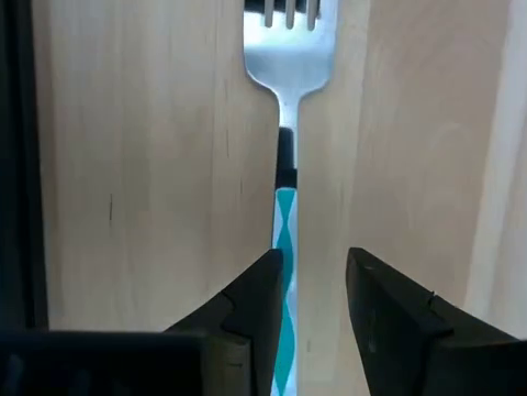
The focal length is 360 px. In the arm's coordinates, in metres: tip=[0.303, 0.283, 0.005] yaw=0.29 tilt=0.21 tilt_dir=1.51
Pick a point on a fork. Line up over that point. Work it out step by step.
Fork: at (290, 37)
Spot straight below the gripper: (312, 257)
Error right in the picture ≈ -0.007 m
Error up in the picture ≈ 0.067 m
Picture right, in the arm's axes = (cos(yaw), sin(yaw)) = (cos(0.29), sin(0.29)) = (0.958, 0.286)
Picture up, in the arm's axes = (-sin(yaw), cos(yaw)) = (-0.286, 0.958)
Move = error right × picture right + error up × picture up = -0.007 × (0.958, 0.286) + 0.067 × (-0.286, 0.958) = (-0.026, 0.062) m
Goal = tip + move = (0.303, 0.283) + (-0.026, 0.062) = (0.277, 0.345) m
Distance to move = √((-0.026)² + 0.062²) = 0.067 m
Lined up to begin with (within 0.02 m)? 0.067 ≥ 0.02, so no
